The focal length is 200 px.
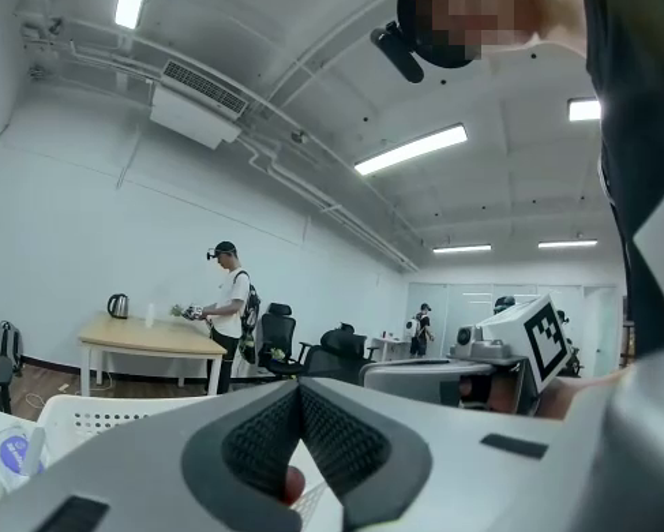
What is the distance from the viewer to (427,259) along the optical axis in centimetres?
585.2

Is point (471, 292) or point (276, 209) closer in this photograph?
point (276, 209)

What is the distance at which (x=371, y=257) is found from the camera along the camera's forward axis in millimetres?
4855

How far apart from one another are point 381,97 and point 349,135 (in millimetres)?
760

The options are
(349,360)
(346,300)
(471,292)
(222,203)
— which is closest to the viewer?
(349,360)

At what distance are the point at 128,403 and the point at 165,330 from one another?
1683 mm

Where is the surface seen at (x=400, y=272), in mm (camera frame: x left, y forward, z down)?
(-2006, 6043, 170)

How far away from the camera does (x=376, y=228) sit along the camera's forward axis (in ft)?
14.633

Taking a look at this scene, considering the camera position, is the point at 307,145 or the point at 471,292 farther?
the point at 471,292

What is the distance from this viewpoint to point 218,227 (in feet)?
7.651

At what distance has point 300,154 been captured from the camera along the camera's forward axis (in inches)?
104.47

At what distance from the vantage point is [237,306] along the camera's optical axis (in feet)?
5.519

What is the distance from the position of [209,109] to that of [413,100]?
232.2cm

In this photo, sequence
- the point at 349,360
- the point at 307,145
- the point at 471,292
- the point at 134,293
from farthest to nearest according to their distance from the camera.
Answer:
the point at 471,292, the point at 307,145, the point at 134,293, the point at 349,360

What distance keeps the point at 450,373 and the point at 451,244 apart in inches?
244.97

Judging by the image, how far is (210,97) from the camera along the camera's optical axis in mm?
1458

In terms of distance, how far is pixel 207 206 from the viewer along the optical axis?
2.233 meters

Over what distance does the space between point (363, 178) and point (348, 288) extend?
2194 millimetres

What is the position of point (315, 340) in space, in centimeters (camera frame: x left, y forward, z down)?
(26.2, 341.0, 128.1)

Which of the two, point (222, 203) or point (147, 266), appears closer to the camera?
point (147, 266)

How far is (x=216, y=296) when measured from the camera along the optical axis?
7.407 feet

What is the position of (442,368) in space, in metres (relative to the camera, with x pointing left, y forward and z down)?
(-0.090, 0.147, 0.079)

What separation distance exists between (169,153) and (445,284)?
625.9cm
